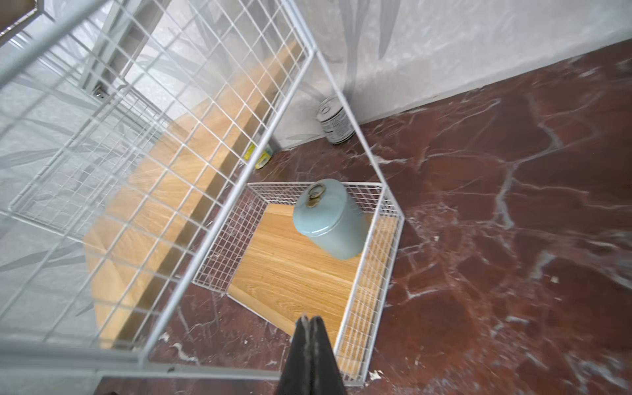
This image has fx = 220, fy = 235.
How far away does the grey can sit from the point where this was shot (cm)? Answer: 43.9 cm
Before I go further, how long is the grey can (cm)? Answer: 9.6 cm
In this image, is the grey can narrower than 4 cm? (Y/N) Answer: N
